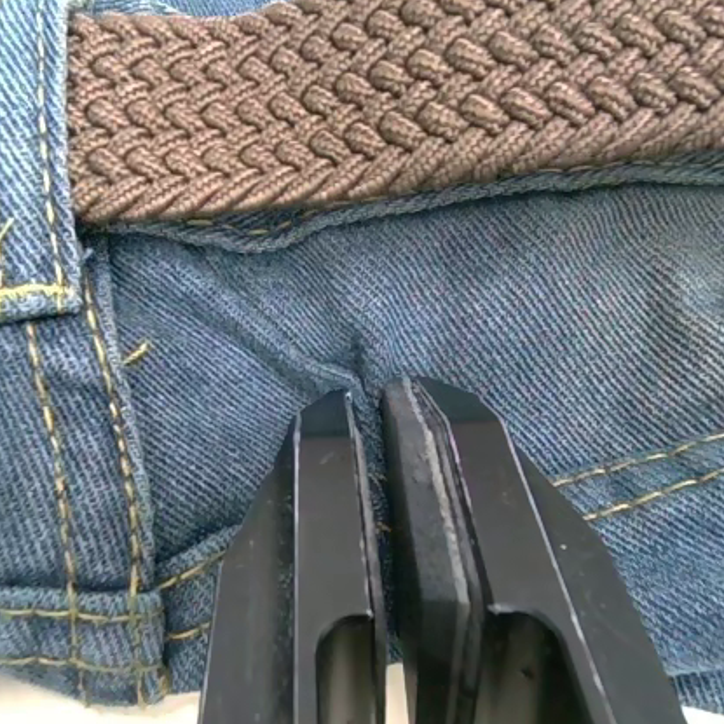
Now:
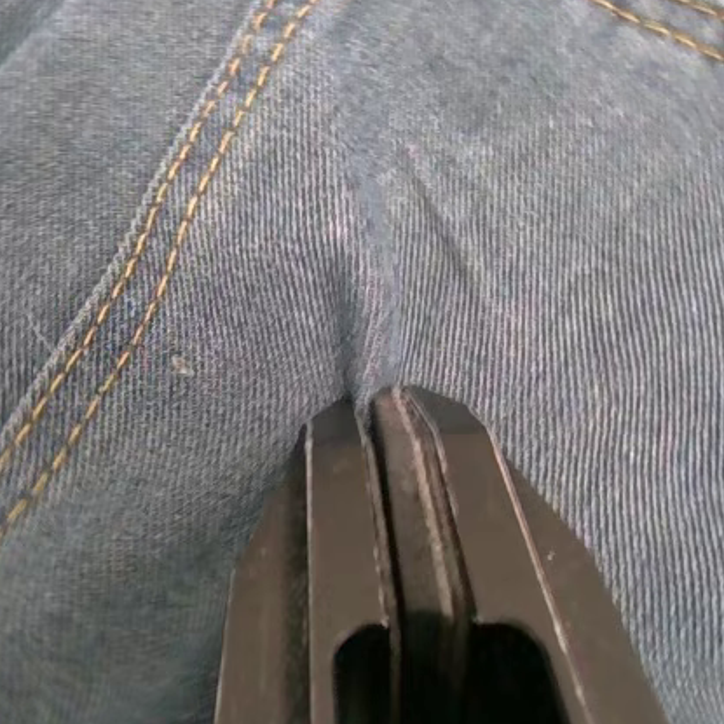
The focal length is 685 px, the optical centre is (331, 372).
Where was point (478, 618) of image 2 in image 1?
on the gripper
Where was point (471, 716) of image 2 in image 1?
on the gripper
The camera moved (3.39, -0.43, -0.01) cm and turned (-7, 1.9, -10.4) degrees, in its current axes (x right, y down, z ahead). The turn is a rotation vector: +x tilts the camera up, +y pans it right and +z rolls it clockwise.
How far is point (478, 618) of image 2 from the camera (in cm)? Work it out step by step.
Match in image 1: it moves with the camera, so can't triangulate
Estimated depth ≈ 5.8 cm
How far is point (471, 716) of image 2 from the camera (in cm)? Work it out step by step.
Match in image 1: it moves with the camera, so can't triangulate
Estimated depth ≈ 6.3 cm
